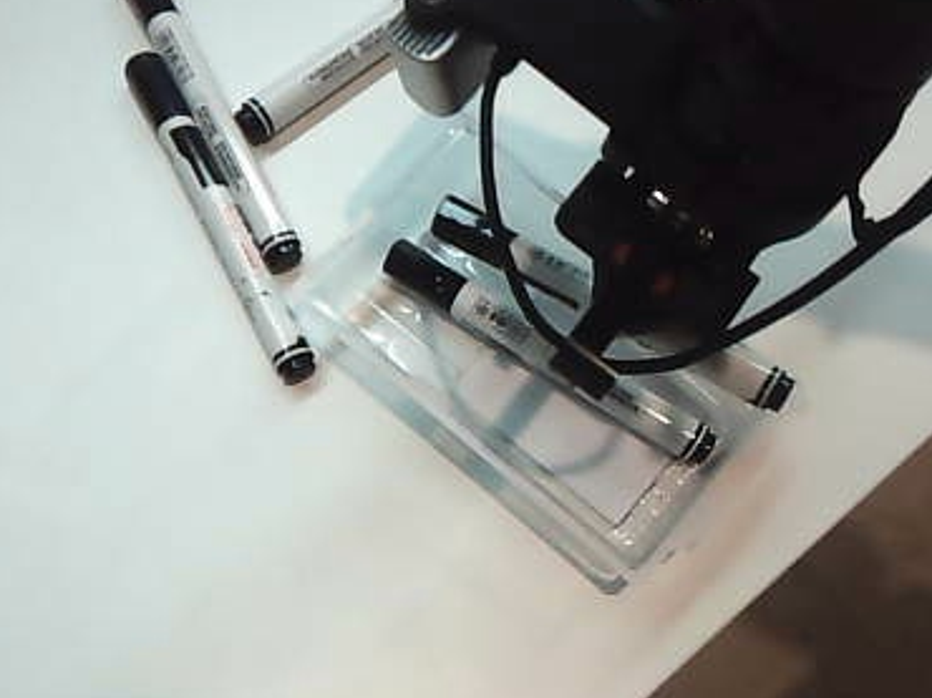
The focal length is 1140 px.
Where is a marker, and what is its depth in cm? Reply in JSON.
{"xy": [147, 76], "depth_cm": 44.9}
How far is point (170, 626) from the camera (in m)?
0.41
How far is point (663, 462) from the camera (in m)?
0.44
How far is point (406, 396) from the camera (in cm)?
43.8
